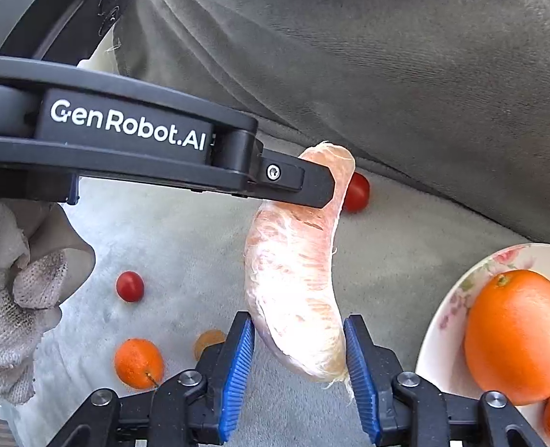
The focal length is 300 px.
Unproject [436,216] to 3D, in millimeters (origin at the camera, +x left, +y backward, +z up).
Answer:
(-118, -198, 7)

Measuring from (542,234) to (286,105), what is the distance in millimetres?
231

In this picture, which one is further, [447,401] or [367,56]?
[367,56]

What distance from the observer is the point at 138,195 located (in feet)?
0.97

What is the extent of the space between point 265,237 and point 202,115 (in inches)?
3.02

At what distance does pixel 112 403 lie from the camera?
0.06 m

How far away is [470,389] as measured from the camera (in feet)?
0.41

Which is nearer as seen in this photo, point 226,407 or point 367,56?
point 226,407

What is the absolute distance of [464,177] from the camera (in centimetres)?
17.6

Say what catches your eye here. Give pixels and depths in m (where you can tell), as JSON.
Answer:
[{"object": "cherry tomato", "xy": [130, 287], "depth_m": 0.222}, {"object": "small brown fruit", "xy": [206, 341]}]

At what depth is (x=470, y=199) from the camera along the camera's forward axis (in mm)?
185

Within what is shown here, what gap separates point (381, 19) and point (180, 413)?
0.581 feet

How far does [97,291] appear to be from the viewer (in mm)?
243

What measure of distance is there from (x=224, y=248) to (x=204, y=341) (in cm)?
7.8

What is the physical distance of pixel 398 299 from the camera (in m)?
0.17

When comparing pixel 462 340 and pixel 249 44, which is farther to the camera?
pixel 249 44

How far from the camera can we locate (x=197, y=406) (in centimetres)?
6.7

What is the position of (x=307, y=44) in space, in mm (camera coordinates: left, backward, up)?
(-18, -160, 110)
